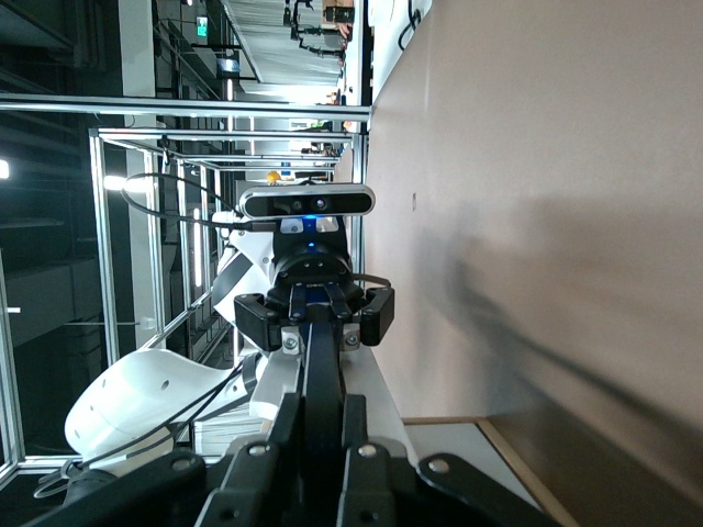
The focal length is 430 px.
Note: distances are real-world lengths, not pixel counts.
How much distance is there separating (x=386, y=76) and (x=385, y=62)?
50mm

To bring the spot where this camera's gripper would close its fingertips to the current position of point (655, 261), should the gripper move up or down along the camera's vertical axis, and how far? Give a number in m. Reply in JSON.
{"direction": "up", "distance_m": 0.061}

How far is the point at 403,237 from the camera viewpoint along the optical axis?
80.4 cm

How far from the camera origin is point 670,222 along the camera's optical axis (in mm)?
188

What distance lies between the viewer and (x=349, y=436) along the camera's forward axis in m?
0.129

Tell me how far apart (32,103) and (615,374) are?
1525 millimetres

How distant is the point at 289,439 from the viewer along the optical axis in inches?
5.03

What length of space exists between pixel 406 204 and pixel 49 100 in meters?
1.109

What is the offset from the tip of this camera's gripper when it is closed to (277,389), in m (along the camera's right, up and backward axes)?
(-0.034, -0.013, -0.085)

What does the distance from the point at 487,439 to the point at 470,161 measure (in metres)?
0.274

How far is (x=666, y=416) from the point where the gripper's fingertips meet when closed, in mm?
158

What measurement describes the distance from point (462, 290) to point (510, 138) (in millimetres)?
178

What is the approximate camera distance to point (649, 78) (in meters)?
0.199

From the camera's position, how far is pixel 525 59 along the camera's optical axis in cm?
32.9

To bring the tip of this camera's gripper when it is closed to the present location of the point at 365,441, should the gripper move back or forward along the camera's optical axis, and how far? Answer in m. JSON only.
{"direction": "back", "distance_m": 0.040}

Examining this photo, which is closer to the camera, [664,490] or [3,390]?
[664,490]

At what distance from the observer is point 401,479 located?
11.3 centimetres

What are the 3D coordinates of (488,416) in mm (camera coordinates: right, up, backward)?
(127, -143, -400)

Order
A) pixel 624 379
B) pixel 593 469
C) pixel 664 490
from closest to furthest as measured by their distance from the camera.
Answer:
pixel 664 490 → pixel 624 379 → pixel 593 469

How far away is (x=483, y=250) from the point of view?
1.361ft

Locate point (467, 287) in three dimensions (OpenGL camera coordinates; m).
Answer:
(0.122, -0.024, -0.460)

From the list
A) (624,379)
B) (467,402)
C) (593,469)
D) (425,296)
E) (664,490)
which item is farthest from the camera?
(425,296)

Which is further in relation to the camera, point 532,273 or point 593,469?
point 532,273

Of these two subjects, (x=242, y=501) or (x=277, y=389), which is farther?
(x=277, y=389)

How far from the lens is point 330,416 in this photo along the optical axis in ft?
0.488

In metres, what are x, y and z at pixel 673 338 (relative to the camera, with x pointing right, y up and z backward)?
(0.143, -0.033, -0.188)

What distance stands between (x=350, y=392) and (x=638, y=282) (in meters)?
0.158
